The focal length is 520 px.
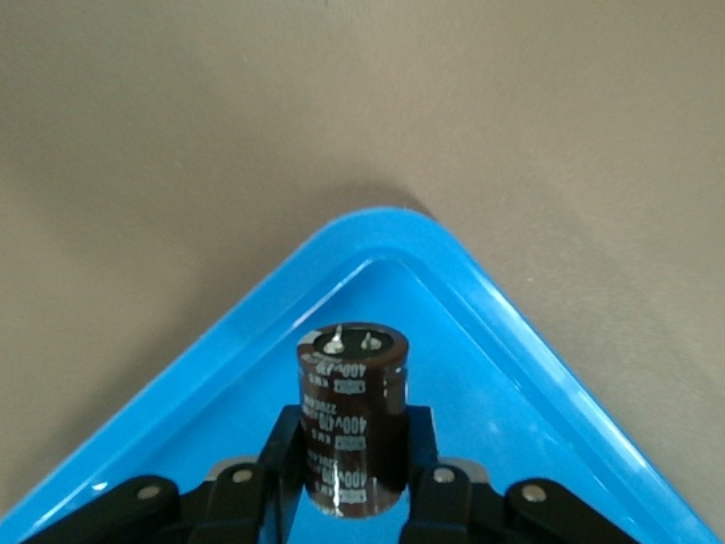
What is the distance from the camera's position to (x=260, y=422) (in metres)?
0.24

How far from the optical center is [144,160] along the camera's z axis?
0.729 ft

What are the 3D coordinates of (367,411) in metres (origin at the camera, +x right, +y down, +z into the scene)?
(0.001, 0.034, 0.129)

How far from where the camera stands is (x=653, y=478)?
20.1cm

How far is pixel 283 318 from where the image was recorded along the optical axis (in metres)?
0.21

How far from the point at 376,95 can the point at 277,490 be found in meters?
0.15

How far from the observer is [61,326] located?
243 mm

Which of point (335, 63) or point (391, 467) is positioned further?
point (335, 63)

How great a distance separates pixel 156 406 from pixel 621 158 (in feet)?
0.69

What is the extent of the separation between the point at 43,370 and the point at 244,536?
0.668 ft

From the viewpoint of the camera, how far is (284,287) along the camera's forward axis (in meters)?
0.19

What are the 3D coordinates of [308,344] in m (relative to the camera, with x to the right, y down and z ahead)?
(-0.014, 0.019, 0.139)

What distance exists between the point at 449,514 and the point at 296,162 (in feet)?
0.51

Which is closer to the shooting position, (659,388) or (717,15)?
(717,15)

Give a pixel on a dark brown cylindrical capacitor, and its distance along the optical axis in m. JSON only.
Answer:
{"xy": [352, 420], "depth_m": 0.129}

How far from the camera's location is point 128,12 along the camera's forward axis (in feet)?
0.69

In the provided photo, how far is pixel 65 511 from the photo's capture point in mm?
230

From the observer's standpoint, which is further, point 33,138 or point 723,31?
point 33,138
